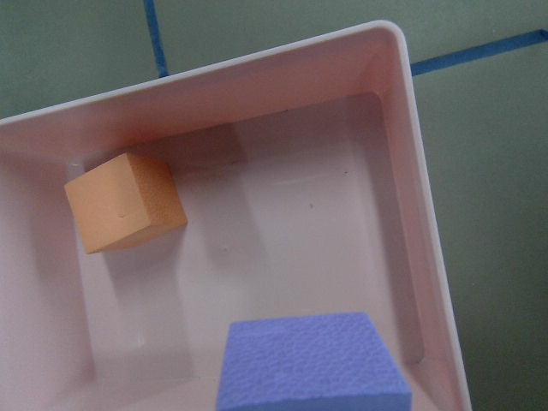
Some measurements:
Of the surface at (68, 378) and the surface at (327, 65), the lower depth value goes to the surface at (327, 65).
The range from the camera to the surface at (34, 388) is 12.5 in.
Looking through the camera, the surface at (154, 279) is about 14.3 in away.
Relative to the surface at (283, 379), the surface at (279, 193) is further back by 8.6 in.
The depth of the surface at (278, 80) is 10.8 in.
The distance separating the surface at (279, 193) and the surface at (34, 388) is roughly 10.0 in.
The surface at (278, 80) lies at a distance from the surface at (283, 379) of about 8.3 in.
